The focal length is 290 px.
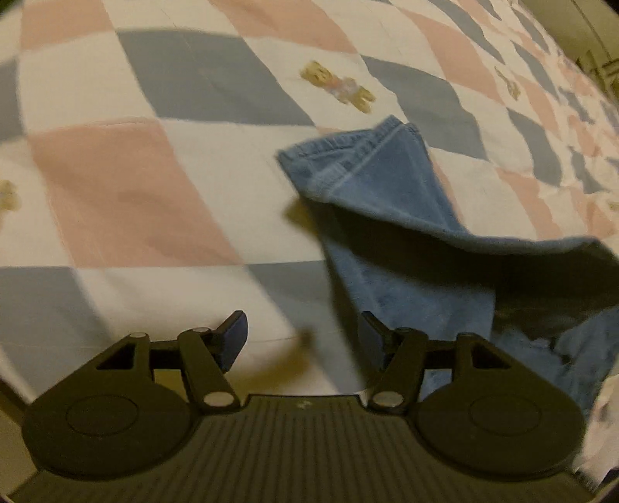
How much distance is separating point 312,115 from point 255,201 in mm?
101

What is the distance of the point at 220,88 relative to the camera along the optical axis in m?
0.228

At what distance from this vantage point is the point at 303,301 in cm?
23.0

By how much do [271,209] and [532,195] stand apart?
1.383ft

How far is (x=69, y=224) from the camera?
0.579 feet

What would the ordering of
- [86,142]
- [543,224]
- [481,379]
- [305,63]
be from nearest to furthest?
[481,379]
[86,142]
[305,63]
[543,224]

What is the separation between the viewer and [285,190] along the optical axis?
0.235 metres

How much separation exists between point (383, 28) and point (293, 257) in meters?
0.328

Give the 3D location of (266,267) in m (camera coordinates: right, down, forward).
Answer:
(-0.029, 0.013, 0.225)

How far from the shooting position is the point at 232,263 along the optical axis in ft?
0.714

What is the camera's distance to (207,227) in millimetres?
215

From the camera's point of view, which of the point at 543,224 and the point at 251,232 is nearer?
the point at 251,232

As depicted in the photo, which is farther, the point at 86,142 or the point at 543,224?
the point at 543,224

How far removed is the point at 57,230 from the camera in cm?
17.2

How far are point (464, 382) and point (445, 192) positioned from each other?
26.8 centimetres

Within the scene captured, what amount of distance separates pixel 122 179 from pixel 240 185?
100mm

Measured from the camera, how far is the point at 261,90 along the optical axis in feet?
0.793

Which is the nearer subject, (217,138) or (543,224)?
(217,138)

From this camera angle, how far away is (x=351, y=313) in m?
0.238

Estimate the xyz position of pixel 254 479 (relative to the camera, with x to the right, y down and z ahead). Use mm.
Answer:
(-9, 41, 39)

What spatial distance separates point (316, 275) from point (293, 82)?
188 millimetres

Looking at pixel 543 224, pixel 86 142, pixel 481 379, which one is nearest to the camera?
pixel 481 379

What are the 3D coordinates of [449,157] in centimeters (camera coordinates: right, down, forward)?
(16.9, -10.8, 29.4)
